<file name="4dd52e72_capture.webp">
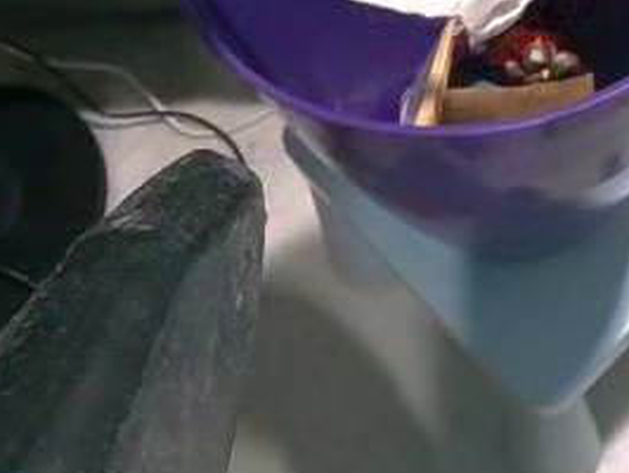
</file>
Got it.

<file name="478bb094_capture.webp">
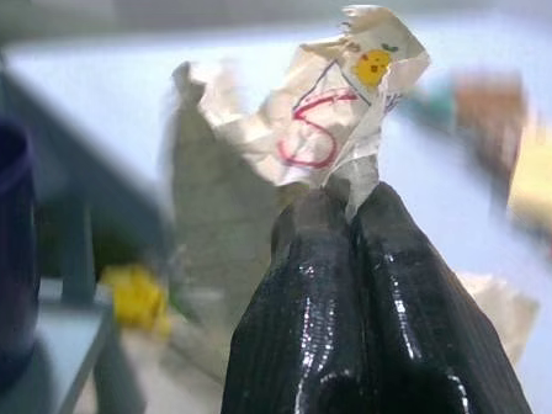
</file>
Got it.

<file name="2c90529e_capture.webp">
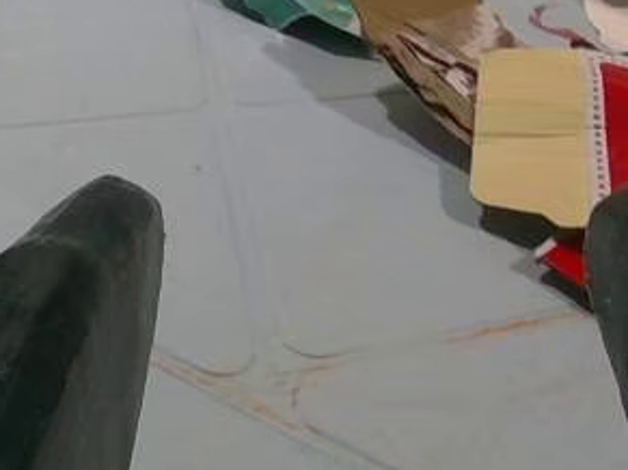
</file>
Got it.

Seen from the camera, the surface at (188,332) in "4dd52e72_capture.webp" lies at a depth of 8 centimeters.
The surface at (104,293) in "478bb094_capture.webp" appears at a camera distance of 84 centimeters.
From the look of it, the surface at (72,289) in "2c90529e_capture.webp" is 7 centimeters from the camera.
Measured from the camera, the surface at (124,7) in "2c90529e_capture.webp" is 35 centimeters away.
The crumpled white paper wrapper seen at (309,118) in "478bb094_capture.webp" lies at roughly 13 centimeters from the camera.
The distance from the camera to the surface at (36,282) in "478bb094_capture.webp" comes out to 70 centimeters.
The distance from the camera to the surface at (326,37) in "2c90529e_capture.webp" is 34 centimeters.
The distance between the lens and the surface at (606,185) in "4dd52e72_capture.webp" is 46 centimeters.
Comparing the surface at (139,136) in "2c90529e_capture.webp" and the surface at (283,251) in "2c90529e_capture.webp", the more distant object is the surface at (139,136) in "2c90529e_capture.webp".
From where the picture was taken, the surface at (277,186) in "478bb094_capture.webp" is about 12 centimeters away.
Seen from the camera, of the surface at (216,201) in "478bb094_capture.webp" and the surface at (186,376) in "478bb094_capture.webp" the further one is the surface at (186,376) in "478bb094_capture.webp".
